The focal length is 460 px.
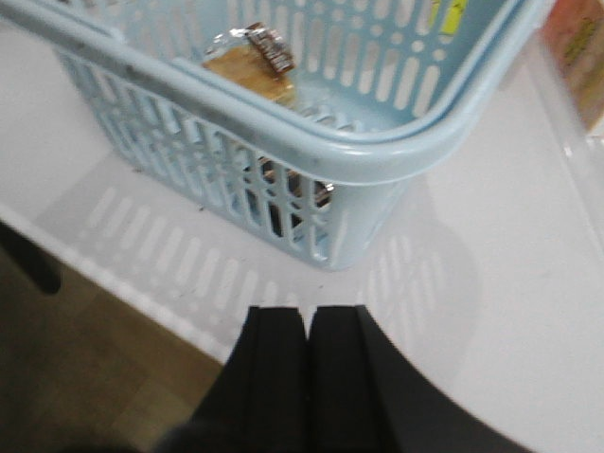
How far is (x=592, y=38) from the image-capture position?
16.78 inches

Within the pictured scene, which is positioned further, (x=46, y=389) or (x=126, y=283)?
(x=46, y=389)

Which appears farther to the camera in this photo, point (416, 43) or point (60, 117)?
point (60, 117)

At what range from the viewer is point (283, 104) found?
41.2cm

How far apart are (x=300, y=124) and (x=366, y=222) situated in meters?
0.106

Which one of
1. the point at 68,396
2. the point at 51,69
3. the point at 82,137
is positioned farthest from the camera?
the point at 68,396

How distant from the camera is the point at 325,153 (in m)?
0.199

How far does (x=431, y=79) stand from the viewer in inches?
15.62

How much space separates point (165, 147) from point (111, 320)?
3.239ft

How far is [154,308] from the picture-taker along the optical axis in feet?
1.180

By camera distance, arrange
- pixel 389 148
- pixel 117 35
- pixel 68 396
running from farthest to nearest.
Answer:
pixel 68 396 → pixel 117 35 → pixel 389 148

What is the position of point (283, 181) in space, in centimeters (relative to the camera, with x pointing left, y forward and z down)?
(1.1, 27.5, -2.7)

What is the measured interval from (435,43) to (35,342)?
3.935 ft

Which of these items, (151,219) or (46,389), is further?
(46,389)

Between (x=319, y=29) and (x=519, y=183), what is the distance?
0.742ft

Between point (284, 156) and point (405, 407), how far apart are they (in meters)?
0.150

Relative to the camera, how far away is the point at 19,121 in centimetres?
45.7

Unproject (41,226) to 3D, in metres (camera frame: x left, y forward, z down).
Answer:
(0.221, 0.397, -0.001)

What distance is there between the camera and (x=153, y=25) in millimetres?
416

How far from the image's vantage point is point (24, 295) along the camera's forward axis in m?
1.243

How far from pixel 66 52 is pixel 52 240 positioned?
0.194 metres

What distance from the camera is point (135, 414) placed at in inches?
43.12

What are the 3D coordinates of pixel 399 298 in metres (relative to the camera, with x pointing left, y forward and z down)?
(-0.075, 0.364, 0.055)
